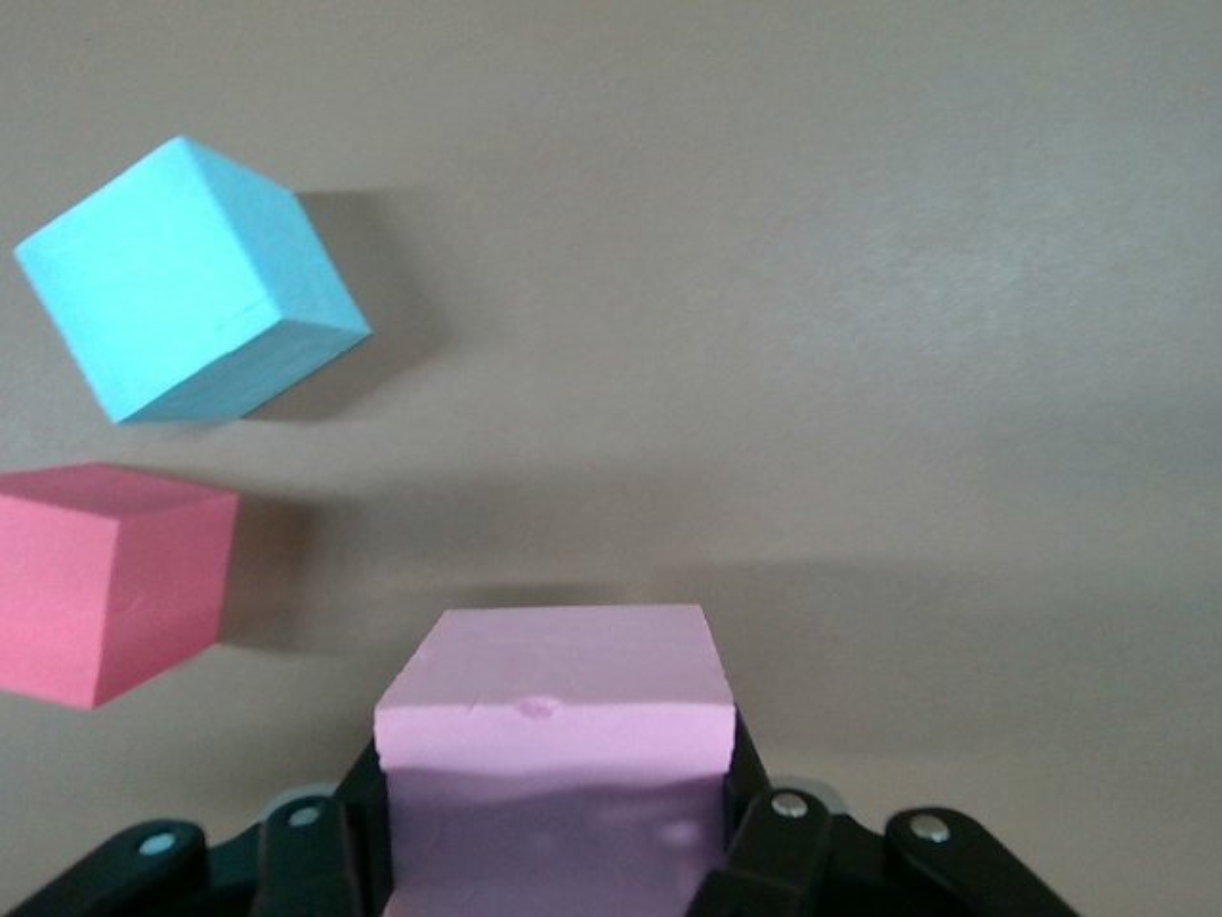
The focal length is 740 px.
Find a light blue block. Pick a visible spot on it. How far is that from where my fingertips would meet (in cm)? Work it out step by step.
Where the fingertips would meet: pixel (566, 730), depth ≈ 16.4 cm
Light blue block: pixel (188, 285), depth ≈ 20.6 cm
Forward = object depth - fingertip depth = 20.6 - 16.4 = 4.2 cm
Right of the fingertips ≈ -10.9 cm
Down from the fingertips ≈ -10.9 cm
Total distance = √(forward² + right² + down²) = √(4.2² + (-10.9)² + (-10.9)²) = 16.0 cm
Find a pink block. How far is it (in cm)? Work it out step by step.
Position in the image: (558, 740)
Edges: (382, 761), (728, 761)
Apparent size = 728 - 382 = 346 px
Actual size ≈ 6.0 cm
Depth = focal length · actual size / apparent size = 740 · 6.0 / 346 = 12.8 cm
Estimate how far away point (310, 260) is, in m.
0.244
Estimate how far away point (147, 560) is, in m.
0.230
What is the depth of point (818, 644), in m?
0.258
